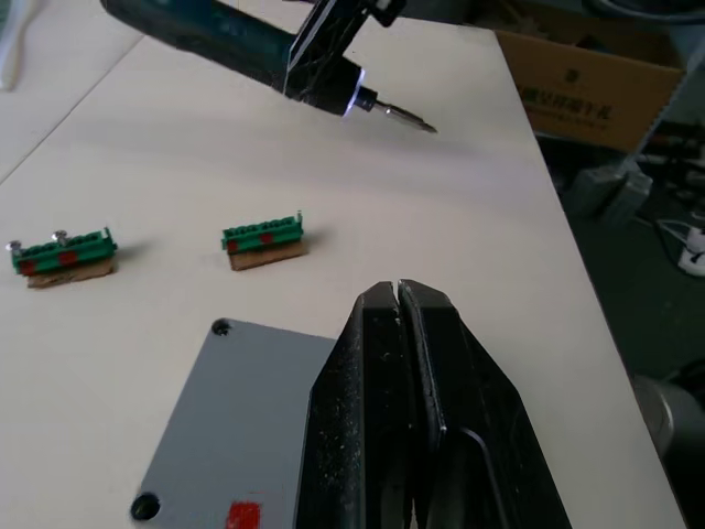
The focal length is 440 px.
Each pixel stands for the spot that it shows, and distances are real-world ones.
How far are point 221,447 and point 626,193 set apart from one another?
163.3cm

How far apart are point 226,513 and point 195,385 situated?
0.162 feet

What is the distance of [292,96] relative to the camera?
0.874 feet

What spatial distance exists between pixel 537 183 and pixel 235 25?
0.248 m

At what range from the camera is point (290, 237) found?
26.1cm

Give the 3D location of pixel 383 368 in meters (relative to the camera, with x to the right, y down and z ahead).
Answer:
(0.005, 0.016, 0.065)

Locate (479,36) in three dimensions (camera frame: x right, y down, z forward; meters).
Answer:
(0.158, -0.285, 0.536)

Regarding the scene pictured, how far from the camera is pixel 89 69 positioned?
1.247 ft

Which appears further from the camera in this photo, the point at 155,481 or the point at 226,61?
the point at 226,61

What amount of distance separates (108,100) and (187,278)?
0.207 metres

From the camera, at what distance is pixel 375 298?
8.1 centimetres

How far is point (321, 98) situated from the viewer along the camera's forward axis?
0.269 m

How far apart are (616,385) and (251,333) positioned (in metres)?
0.195

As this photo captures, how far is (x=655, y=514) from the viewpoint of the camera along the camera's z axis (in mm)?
191

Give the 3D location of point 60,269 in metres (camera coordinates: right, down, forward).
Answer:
(-0.164, 0.002, 0.240)

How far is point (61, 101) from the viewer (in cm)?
34.6

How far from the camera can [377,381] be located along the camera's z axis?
0.063 meters

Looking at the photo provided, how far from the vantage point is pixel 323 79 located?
25.8 centimetres

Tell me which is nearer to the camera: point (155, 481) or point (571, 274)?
point (155, 481)

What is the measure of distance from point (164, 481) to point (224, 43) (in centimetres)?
22.3

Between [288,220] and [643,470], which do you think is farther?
[288,220]

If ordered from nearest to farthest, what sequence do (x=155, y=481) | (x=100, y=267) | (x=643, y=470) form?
1. (x=155, y=481)
2. (x=643, y=470)
3. (x=100, y=267)

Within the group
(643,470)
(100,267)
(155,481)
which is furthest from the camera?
(100,267)
